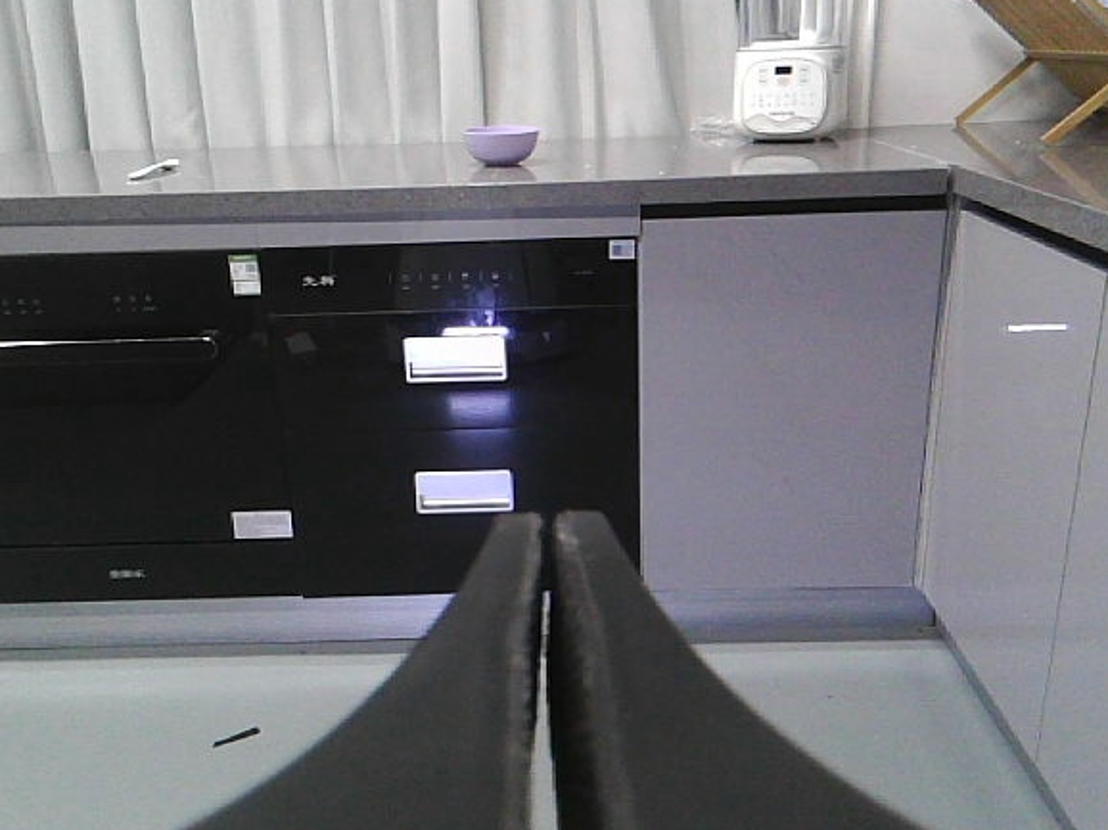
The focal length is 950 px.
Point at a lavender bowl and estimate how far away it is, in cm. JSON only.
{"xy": [499, 144], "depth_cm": 155.1}
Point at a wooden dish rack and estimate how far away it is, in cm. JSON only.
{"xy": [1061, 41], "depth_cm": 166.2}
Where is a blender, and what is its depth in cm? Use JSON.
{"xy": [792, 41], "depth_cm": 176.4}
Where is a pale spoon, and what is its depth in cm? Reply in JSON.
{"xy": [152, 171], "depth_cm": 166.5}
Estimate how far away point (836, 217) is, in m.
1.421
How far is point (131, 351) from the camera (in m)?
1.498
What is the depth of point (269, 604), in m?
1.677
